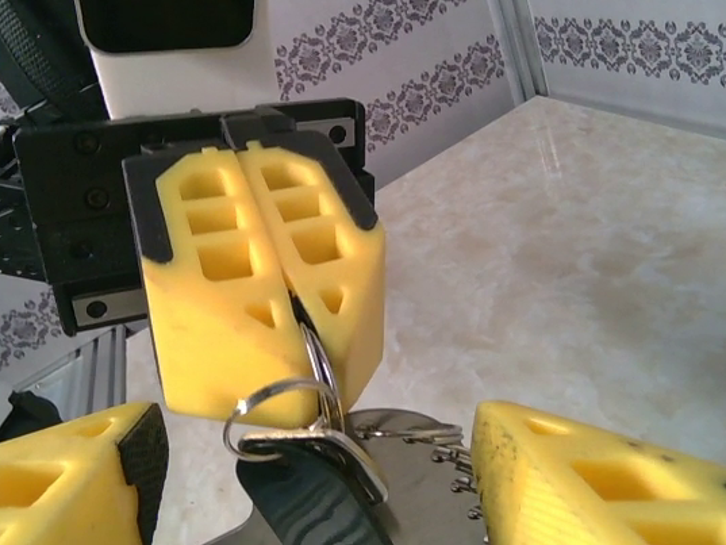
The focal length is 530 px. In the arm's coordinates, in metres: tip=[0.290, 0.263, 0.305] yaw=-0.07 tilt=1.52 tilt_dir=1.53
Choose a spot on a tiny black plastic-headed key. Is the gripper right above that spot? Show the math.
Tiny black plastic-headed key: pixel (312, 506)
Where the gripper would land: (318, 428)
Gap right in the image ≈ -0.005 m
Gap up in the image ≈ -0.009 m
Image right, in the arm's axes = (cos(yaw), sin(yaw)) = (cos(-0.07), sin(-0.07)) = (0.998, -0.070)
Image up, in the arm's axes = (-sin(yaw), cos(yaw)) = (0.070, 0.998)
Move = gap right · image right + gap up · image up = -0.005 · (0.998, -0.070) + (-0.009) · (0.070, 0.998) = (-0.006, -0.009) m
New position = tip + move = (0.290, 0.263) + (-0.006, -0.009) = (0.284, 0.254) m
Length of the move = √((-0.006)² + (-0.009)²) = 0.011 m
Lined up (within 0.02 m)? 0.011 < 0.02, so yes
